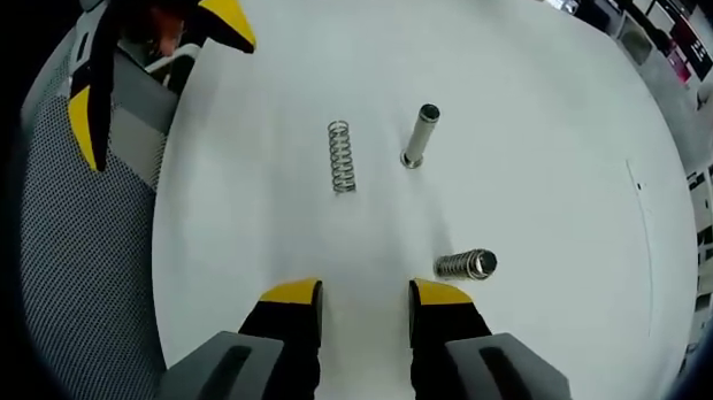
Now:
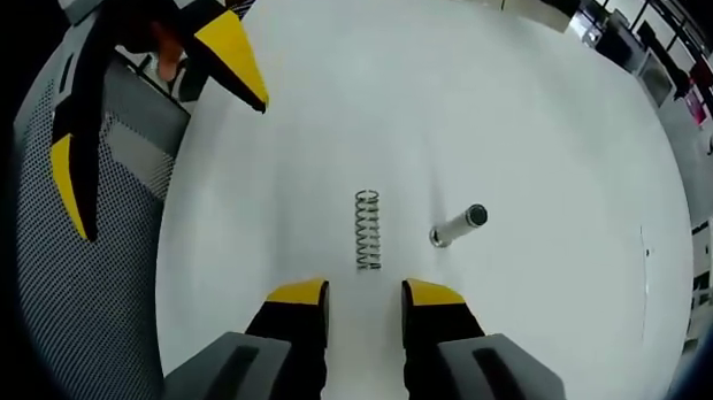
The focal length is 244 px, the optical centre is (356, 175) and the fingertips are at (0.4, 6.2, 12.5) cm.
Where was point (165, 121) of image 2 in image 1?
[158, 104]
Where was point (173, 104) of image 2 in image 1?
[164, 90]
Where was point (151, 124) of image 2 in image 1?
[147, 106]
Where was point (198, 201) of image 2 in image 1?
[191, 185]
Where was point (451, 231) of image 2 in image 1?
[417, 143]
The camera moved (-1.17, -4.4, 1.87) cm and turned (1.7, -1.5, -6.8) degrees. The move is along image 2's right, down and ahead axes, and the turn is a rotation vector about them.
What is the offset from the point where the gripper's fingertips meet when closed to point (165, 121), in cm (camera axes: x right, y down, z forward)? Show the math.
Match in image 1: (158, 104)
Lens distortion: too large to triangulate
Estimated depth ≈ 18.1 cm
Right of the camera ≈ -18.9 cm
Down from the camera ≈ -5.4 cm
From the fingertips = (right, down, depth) - fingertips = (-18.9, -5.4, 18.1) - (0.4, 6.2, 12.5) = (-19.3, -11.6, 5.6) cm
Between the fingers? no
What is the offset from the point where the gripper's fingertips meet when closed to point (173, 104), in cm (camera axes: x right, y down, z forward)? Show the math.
Match in image 1: (164, 90)
Lens distortion: too large to triangulate
Estimated depth ≈ 19.1 cm
Right of the camera ≈ -19.0 cm
Down from the camera ≈ -7.4 cm
From the fingertips = (right, down, depth) - fingertips = (-19.0, -7.4, 19.1) - (0.4, 6.2, 12.5) = (-19.4, -13.6, 6.6) cm
Between the fingers? no
